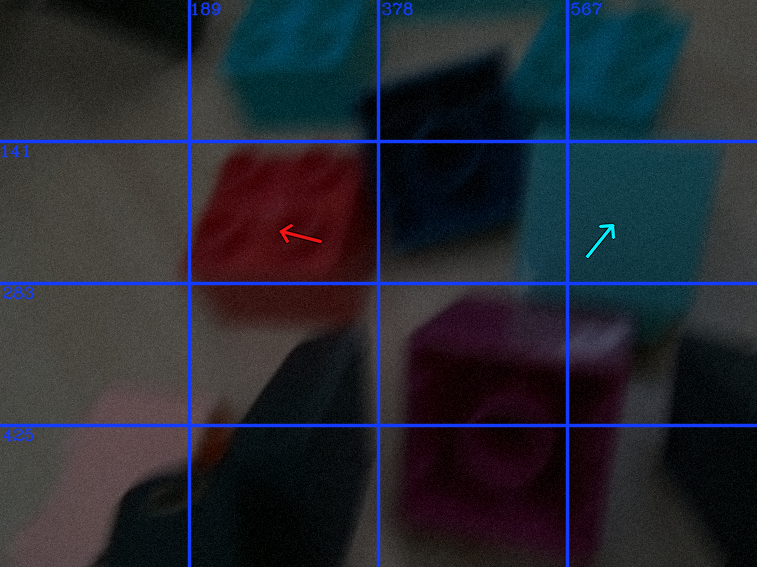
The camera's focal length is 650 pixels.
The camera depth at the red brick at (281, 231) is 12 centimeters.
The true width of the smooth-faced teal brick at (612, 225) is 3 centimeters.
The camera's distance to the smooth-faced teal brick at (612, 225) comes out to 11 centimeters.
